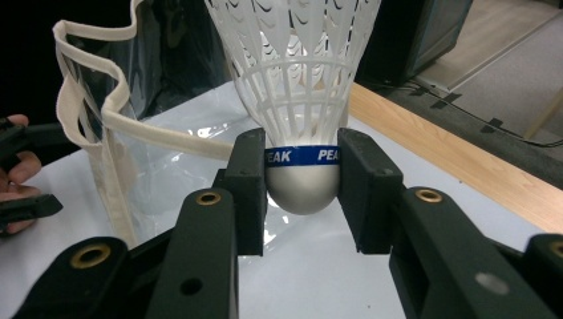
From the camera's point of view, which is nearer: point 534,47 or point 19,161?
Point 19,161
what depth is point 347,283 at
290 millimeters
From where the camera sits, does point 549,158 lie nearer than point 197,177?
No
